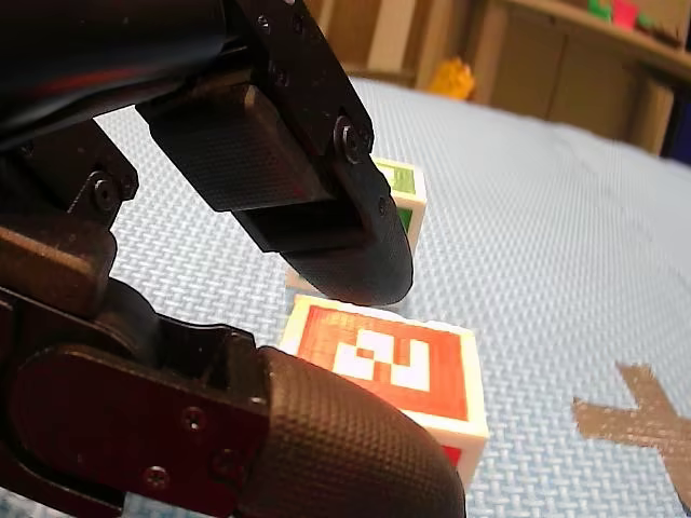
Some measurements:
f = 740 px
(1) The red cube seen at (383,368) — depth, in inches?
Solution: 4.4in
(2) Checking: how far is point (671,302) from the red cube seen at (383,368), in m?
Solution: 0.185m
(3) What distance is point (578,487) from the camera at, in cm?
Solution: 14.2cm
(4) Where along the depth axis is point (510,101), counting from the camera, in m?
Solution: 2.206m
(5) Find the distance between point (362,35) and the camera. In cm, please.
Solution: 219.1cm
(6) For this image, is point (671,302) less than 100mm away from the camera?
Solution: No
